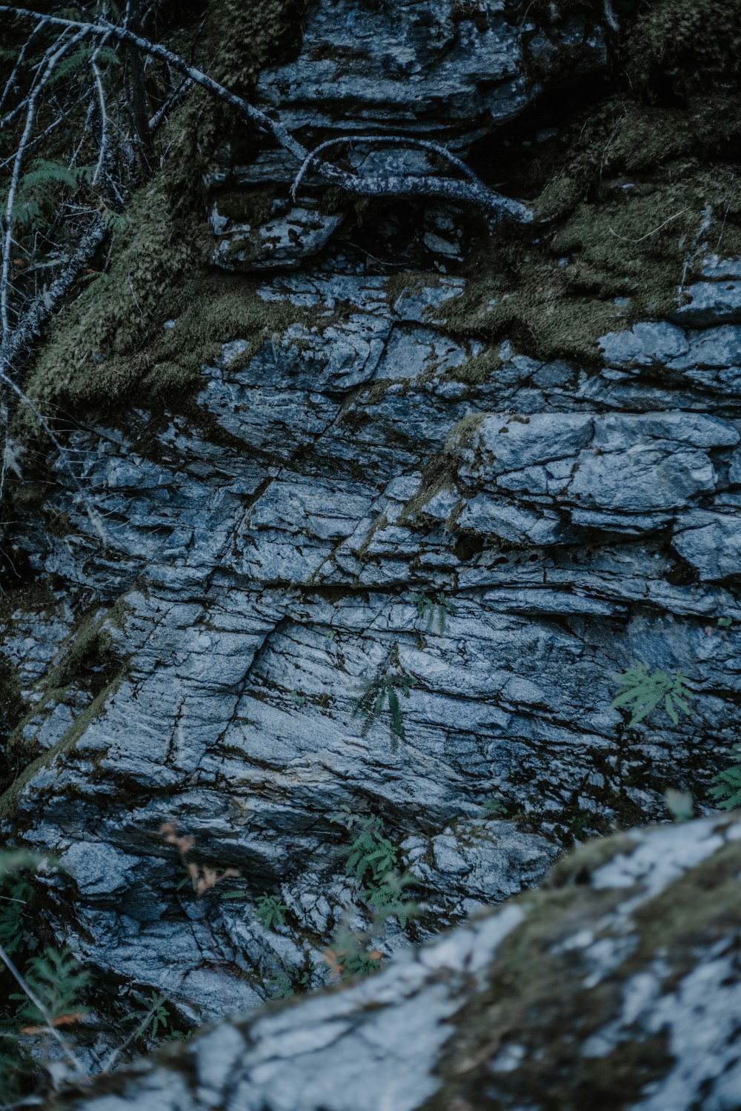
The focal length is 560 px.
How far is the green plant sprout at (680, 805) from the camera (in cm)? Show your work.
Endpoints: (678, 790), (678, 823)
True size ≈ 11.6 cm
Size in the image = 823 − 790 = 33 px
Distance = focal length × true size / size in the image = 560 × 11.6 / 33 = 196.8 cm
